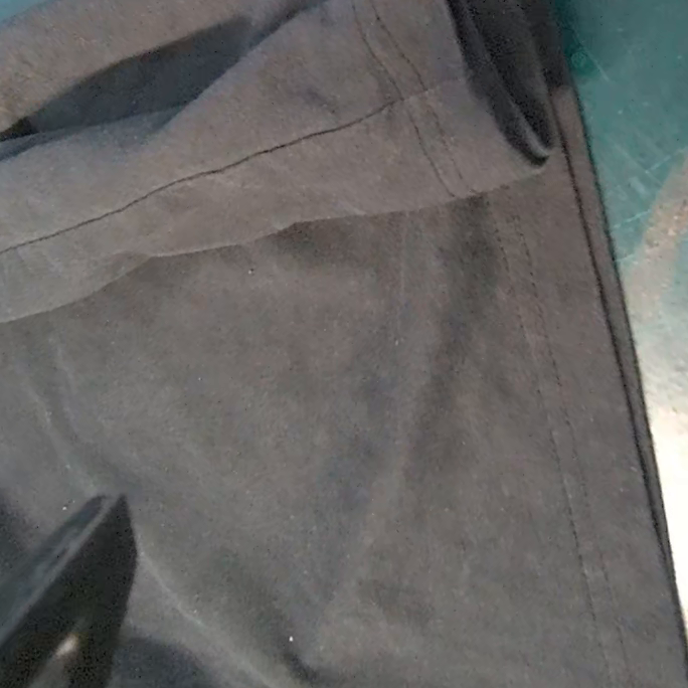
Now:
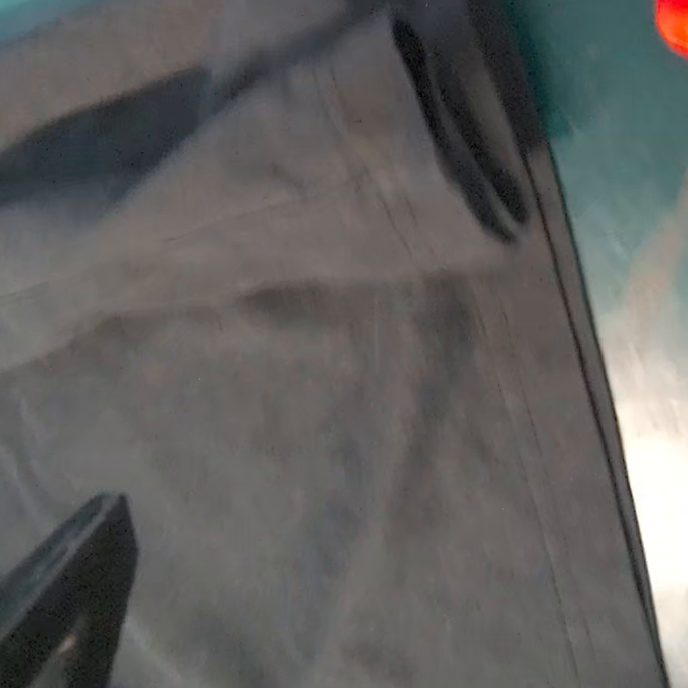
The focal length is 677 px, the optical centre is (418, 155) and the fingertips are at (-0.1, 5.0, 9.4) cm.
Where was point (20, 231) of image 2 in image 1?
[68, 163]
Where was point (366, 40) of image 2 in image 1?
out of view
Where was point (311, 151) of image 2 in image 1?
[347, 75]
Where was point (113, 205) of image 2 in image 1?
[158, 134]
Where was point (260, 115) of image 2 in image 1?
[299, 40]
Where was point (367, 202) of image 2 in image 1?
[398, 125]
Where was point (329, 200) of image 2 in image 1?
[362, 126]
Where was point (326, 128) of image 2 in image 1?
[362, 50]
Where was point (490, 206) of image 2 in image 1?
[518, 128]
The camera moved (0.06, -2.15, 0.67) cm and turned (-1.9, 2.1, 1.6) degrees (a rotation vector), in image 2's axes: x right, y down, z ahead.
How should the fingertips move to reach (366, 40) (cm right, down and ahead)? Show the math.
In image 1: out of view, so can't triangulate
Estimated depth ≈ 14.5 cm
Right of the camera ≈ -1.1 cm
Down from the camera ≈ -2.3 cm
Offset = (right, down, depth) − fingertips = (-1.1, -2.3, 14.5) − (-0.1, 5.0, 9.4) = (-1.0, -7.3, 5.1) cm
Between the fingers? no
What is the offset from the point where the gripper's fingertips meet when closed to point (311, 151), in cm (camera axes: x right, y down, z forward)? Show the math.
In image 1: (347, 75)
Lens distortion: small
Without the rotation = (347, 75) rotated by (1.9, -2.1, -1.6) degrees = (319, 54)
Disparity in y = 54 − 151 = -97 px
Pixels from centre = 54 − 155 = -101 px
Depth = (focal length × move down − pixels from centre × move ahead) / disparity = (677 × (-2.15) − (-101) × 0.67) / (-97) = (-1455.55 − (-67.67)) / (-97) = -1387.88 / (-97) = 14.3 cm
Right of the camera = (x − centre x) × depth / focal length = (311 − 418) × 14.3 / 677 = -2.3 cm
Down from the camera = (y − centre y) × depth / focal length = (151 − 155) × 14.3 / 677 = -0.1 cm
Offset = (right, down, depth) − fingertips = (-2.3, -0.1, 14.3) − (-0.1, 5.0, 9.4) = (-2.2, -5.1, 4.9) cm
Between the fingers? no
